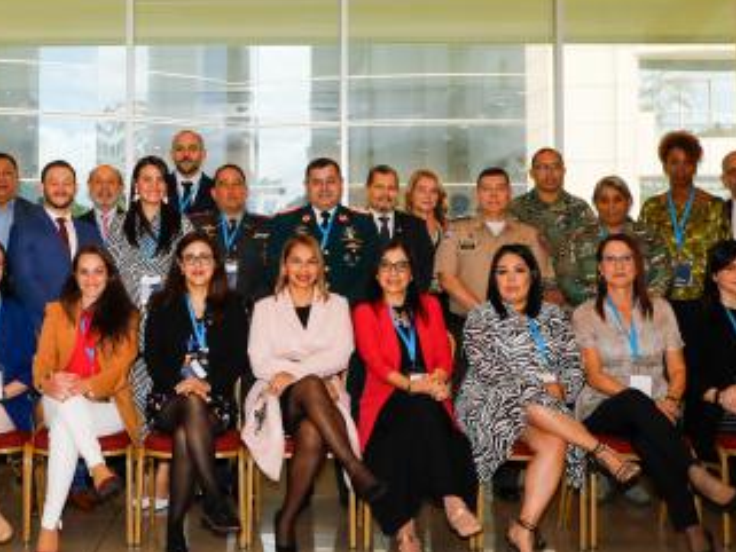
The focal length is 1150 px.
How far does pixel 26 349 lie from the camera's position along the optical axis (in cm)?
517

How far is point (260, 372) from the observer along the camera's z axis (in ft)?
16.6

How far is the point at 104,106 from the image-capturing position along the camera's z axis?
9.09 m

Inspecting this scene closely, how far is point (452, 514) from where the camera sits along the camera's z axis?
15.8ft

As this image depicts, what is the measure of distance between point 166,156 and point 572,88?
10.7 feet

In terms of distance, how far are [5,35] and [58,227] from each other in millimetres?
3665

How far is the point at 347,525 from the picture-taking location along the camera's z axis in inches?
215

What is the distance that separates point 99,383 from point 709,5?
6.35m

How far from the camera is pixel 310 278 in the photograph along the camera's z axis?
5.09 metres

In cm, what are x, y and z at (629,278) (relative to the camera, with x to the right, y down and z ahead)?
(115, 1, 525)

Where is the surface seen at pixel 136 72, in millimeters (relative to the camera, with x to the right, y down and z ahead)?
(-1855, -1638, 9073)

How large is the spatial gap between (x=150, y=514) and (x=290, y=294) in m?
1.27

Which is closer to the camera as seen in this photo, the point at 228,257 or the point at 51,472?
the point at 51,472

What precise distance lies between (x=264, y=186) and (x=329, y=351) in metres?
4.35

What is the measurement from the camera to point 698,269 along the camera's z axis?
6.34 metres

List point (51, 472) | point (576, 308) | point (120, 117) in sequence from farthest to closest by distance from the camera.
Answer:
point (120, 117), point (576, 308), point (51, 472)

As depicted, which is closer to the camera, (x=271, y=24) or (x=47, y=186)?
(x=47, y=186)

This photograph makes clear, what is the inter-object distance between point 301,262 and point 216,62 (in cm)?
445

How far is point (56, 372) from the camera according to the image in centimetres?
501

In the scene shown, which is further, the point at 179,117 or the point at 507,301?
the point at 179,117

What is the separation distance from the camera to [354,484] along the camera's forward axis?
4828mm

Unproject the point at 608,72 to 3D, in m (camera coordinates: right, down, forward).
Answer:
(1.89, -1.61, 9.29)

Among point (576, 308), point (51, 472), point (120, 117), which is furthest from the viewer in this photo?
point (120, 117)
